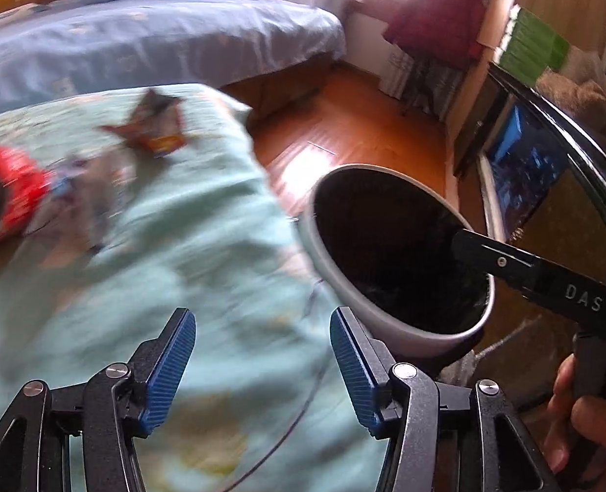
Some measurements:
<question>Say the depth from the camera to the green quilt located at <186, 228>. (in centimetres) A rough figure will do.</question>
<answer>17</answer>
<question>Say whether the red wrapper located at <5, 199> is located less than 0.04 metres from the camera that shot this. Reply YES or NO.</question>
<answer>NO</answer>
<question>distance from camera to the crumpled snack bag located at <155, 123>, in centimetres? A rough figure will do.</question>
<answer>20</answer>
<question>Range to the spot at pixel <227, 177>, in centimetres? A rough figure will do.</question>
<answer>21</answer>
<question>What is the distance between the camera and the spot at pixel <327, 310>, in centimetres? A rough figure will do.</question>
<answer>17</answer>
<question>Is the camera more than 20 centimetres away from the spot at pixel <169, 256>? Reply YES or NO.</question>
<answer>NO</answer>
